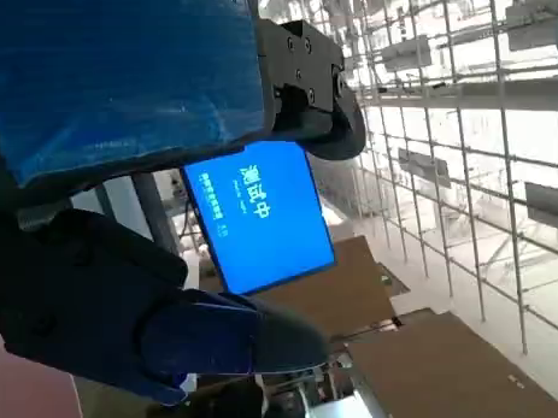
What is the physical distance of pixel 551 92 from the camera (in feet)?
9.971

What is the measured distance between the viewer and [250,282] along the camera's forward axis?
148.1 centimetres

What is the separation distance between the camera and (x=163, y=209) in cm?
139.6

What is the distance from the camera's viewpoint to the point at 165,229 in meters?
1.379

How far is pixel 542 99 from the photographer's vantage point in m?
3.118

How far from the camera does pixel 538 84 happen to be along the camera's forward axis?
3153mm

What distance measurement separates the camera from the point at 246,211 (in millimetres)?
1439

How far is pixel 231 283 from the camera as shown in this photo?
1467mm

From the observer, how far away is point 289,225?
4.847 ft
